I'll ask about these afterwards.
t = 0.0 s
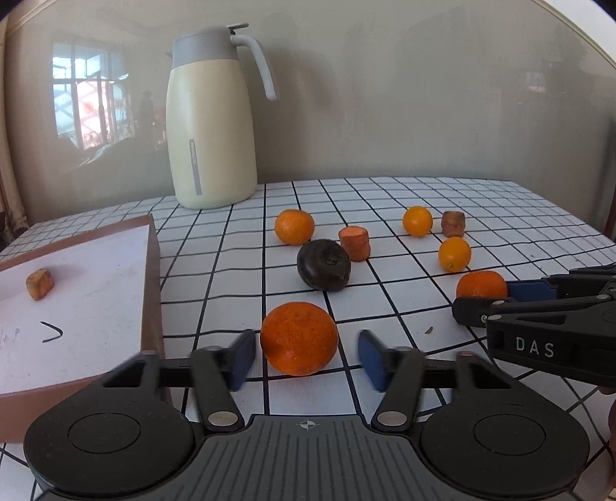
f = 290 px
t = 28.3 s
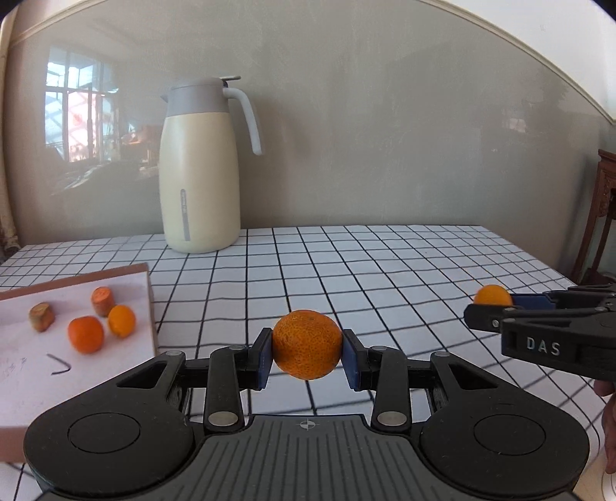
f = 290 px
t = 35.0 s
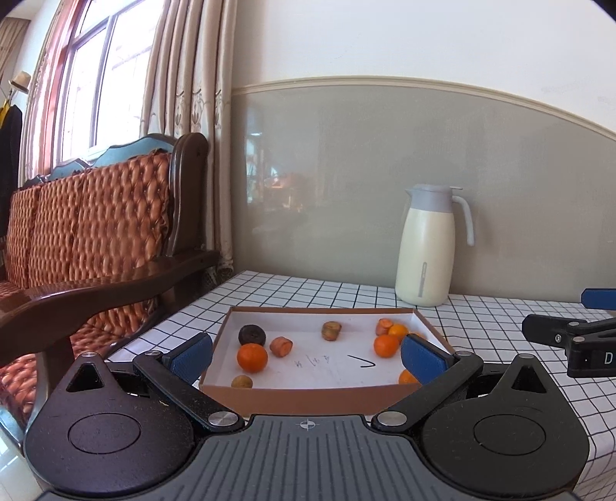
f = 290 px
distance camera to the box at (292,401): 0.29 metres
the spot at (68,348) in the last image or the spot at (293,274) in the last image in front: the spot at (68,348) in the last image
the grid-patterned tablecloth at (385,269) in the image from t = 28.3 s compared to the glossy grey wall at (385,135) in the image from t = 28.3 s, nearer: the grid-patterned tablecloth
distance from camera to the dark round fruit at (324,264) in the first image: 0.21 metres
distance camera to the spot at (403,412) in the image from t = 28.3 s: 0.06 metres
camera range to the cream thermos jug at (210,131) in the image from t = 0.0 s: 0.34 metres
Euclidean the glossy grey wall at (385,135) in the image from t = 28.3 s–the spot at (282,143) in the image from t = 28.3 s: 0.21 metres
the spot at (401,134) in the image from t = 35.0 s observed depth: 0.67 metres
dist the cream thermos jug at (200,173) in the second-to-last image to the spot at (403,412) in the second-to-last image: 0.40 metres
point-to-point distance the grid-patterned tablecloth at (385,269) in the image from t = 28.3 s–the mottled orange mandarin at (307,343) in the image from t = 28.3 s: 0.30 metres
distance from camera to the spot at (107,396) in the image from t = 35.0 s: 0.06 metres
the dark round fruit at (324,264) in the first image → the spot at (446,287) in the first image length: 0.10 metres
